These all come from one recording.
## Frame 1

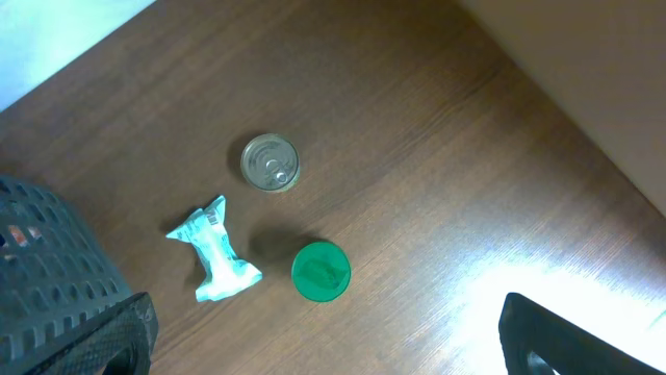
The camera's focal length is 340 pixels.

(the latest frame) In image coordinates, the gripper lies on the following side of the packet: right.
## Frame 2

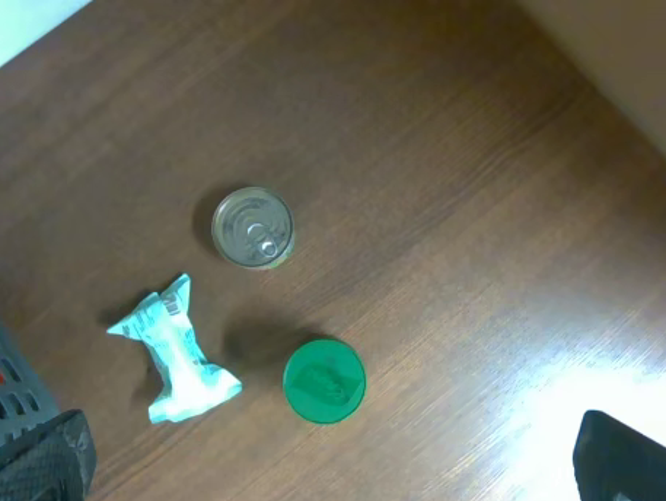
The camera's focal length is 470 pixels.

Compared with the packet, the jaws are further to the right in the image.
